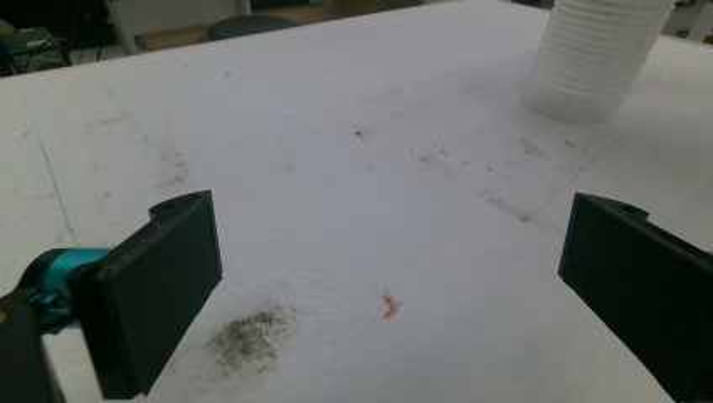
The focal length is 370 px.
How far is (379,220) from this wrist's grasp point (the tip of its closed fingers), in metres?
0.074

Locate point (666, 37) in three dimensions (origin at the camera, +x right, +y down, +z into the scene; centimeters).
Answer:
(46.3, -24.5, 54.1)

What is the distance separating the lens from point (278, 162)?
0.227 metres

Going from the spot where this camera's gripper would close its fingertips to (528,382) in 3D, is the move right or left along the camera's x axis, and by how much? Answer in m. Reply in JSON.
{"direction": "right", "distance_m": 0.050}

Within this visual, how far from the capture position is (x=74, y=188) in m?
0.198

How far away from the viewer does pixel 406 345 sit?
134 millimetres

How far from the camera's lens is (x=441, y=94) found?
319 mm

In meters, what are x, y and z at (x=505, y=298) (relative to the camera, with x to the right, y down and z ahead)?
(0.062, 0.040, 0.152)

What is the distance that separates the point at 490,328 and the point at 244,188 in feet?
0.467

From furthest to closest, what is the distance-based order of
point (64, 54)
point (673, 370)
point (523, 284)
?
point (64, 54)
point (523, 284)
point (673, 370)

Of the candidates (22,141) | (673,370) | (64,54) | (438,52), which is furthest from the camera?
(64,54)

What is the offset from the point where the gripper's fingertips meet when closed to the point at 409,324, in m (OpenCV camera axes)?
(0.011, 0.040, 0.027)

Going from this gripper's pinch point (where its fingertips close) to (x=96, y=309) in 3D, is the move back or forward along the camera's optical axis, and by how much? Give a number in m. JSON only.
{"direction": "back", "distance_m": 0.058}

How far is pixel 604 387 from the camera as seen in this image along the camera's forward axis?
4.89 inches

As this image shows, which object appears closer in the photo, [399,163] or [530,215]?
[530,215]

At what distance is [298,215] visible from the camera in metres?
0.188

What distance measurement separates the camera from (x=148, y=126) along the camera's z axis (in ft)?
0.839

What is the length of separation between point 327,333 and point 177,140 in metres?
0.177

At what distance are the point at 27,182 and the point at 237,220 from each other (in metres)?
0.126

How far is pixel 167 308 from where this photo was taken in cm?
7.1

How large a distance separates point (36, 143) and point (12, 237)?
0.096 meters

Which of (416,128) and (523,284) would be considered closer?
(523,284)

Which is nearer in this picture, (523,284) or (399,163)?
(523,284)

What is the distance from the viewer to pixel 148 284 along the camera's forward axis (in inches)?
2.56

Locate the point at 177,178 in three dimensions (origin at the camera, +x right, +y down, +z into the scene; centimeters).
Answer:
(-10.3, -1.3, 20.9)

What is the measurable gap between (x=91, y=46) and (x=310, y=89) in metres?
2.003

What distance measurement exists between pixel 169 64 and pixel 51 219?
0.741 ft
